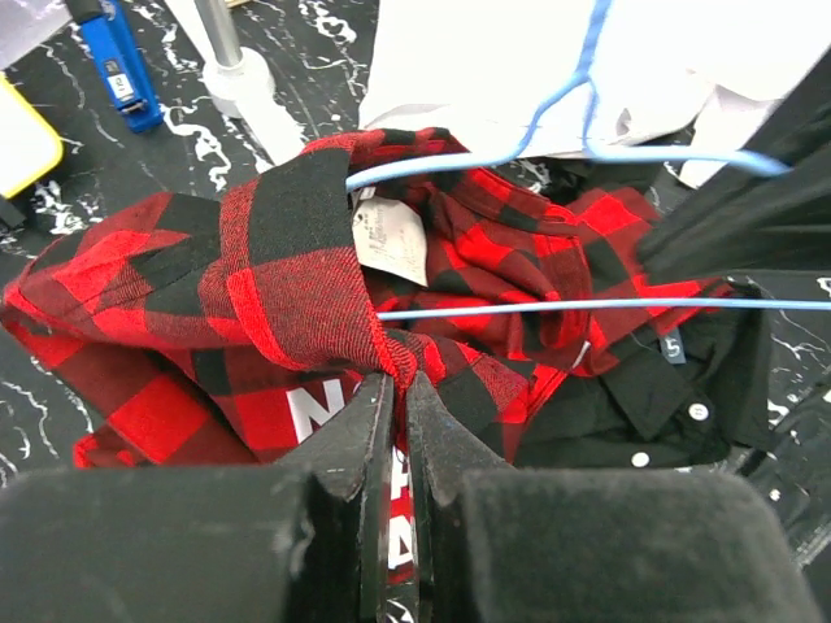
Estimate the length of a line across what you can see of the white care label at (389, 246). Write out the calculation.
True size: about 4.3 cm
Edge pixels: (389, 200), (389, 271)
Size in the image = 271 - 200 = 71 px
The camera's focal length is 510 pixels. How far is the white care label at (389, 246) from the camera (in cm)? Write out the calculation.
Distance from the camera = focal length * true size / size in the image = 510 * 4.3 / 71 = 30.9 cm
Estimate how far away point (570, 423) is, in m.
0.360
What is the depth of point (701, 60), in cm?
41.2
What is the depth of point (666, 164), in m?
0.450
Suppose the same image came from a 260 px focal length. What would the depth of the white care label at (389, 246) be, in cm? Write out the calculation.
Distance from the camera = focal length * true size / size in the image = 260 * 4.3 / 71 = 15.7 cm
